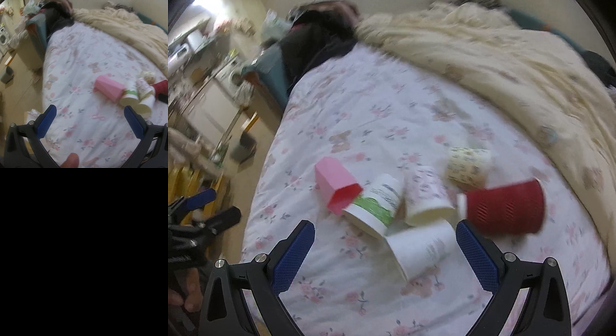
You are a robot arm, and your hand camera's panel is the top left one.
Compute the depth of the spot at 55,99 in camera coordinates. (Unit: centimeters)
25.4 cm
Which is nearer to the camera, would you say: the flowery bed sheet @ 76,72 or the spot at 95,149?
The spot at 95,149
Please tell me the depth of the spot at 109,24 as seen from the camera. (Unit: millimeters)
458 mm
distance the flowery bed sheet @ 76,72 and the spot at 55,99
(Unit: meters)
0.141 m
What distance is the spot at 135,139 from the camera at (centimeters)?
19.2 cm
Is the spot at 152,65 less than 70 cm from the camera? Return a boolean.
True
